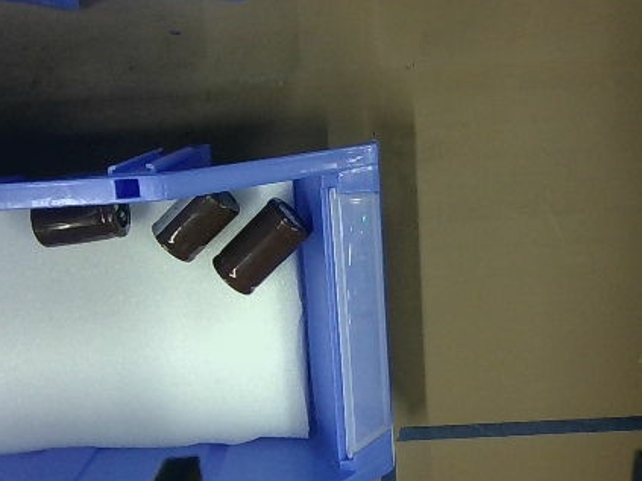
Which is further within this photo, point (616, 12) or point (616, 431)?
point (616, 431)

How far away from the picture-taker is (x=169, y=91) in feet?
1.411

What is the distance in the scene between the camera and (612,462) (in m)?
0.471

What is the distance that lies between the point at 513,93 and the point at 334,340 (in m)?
0.183

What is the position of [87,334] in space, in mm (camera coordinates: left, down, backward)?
(141, 57, -436)

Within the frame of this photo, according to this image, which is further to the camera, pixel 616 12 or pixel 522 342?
pixel 522 342

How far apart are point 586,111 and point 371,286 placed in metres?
0.172

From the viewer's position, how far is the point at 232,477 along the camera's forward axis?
41.0cm

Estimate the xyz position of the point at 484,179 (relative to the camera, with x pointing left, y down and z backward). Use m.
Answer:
(-0.102, -0.038, -0.430)

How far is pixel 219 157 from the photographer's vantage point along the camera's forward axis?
43.8cm

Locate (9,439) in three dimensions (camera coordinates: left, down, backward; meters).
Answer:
(0.194, 0.124, -0.456)

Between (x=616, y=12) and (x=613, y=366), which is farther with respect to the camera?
(x=613, y=366)

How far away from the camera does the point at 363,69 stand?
1.373 feet

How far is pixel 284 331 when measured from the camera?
1.401 feet

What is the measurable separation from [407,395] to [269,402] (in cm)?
9.4

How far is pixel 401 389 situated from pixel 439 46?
0.731 ft

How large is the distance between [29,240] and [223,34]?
16.7cm

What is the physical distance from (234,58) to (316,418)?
0.737 feet

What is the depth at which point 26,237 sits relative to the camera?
423 mm

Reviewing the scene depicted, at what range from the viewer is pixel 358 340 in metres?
0.387

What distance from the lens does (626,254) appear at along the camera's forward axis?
17.13 inches
